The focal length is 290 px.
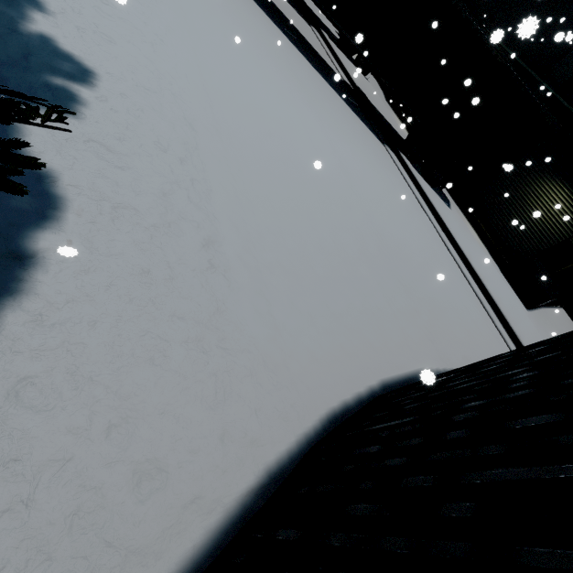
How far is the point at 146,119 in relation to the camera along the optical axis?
3831mm

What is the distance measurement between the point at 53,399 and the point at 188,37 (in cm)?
721

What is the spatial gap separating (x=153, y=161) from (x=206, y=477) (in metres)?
3.35

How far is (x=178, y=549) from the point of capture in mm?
1872

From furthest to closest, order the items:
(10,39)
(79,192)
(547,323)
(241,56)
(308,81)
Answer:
(547,323) → (308,81) → (241,56) → (10,39) → (79,192)

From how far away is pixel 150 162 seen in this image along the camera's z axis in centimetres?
348

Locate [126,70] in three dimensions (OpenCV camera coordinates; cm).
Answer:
(-221, -299, 408)

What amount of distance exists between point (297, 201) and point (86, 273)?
370 centimetres

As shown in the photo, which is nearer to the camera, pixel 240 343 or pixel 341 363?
pixel 240 343

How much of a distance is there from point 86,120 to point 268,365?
10.9ft

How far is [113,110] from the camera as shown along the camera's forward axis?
3.52 metres

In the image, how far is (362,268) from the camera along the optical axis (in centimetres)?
547

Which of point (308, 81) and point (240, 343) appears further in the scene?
point (308, 81)

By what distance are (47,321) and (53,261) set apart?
512 mm

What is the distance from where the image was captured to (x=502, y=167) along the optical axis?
10597 millimetres

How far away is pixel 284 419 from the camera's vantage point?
2.84 meters

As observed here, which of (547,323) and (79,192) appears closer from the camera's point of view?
(79,192)

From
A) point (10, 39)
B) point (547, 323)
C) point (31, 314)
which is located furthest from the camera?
point (547, 323)

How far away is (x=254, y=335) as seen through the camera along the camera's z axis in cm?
324

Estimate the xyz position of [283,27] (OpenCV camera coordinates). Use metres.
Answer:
(-0.12, -10.31, 11.70)

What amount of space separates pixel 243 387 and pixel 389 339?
9.70 feet

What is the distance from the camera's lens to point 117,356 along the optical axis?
2231mm

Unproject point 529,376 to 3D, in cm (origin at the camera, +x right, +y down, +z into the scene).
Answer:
(165, 62, 198)
